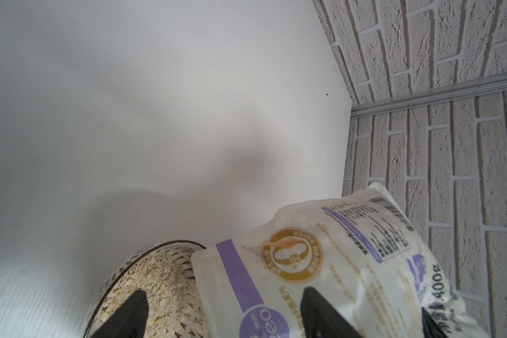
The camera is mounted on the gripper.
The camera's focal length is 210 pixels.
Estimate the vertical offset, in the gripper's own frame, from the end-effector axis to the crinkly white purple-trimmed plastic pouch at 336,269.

down by 2.6 cm

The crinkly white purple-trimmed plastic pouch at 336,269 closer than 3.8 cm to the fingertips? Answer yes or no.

no

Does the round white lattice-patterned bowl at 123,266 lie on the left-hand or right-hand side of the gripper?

left

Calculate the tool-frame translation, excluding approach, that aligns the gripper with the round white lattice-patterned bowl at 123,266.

left by 6.6 cm, down by 2.0 cm

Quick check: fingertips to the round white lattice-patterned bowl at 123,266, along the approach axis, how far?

about 3.2 cm

